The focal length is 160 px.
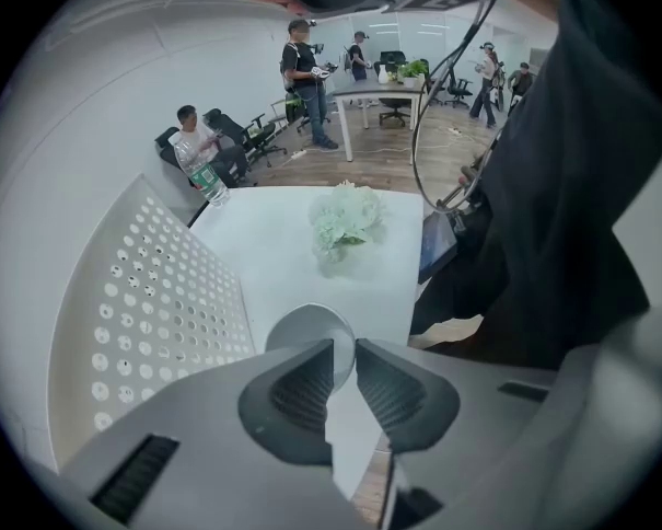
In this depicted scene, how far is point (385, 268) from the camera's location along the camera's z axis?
229mm

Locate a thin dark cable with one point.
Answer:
(416, 125)

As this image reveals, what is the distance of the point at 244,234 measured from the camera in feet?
1.100

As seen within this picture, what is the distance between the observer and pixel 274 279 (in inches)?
10.39

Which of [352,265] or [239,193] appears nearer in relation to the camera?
[352,265]

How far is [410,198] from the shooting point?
0.280 metres

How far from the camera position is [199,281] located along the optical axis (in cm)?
17.1

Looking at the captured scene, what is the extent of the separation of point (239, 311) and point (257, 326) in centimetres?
3.6

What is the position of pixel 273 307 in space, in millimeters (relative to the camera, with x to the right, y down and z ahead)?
(-88, 64, 242)

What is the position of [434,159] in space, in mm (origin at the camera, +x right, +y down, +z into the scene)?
(1165, -1200, 1470)

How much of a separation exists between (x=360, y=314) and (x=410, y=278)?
86 mm

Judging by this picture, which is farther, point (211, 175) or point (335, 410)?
point (211, 175)

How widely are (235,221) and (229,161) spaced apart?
1.928m

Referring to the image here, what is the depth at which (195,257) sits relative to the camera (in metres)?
0.179

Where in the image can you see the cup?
(299, 331)

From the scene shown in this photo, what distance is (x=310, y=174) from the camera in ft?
5.804

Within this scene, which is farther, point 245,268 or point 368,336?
point 245,268

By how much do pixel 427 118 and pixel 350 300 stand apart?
361.6 cm

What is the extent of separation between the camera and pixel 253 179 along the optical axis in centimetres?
207.8
